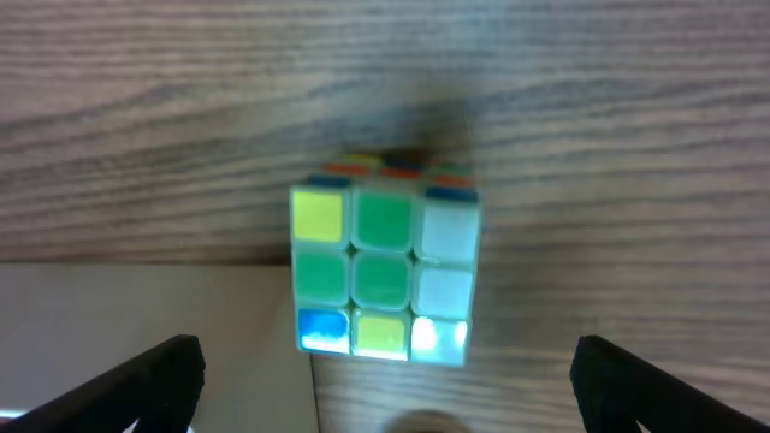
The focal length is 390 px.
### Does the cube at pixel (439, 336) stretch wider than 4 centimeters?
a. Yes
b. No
b. No

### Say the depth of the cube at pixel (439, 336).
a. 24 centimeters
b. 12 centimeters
b. 12 centimeters

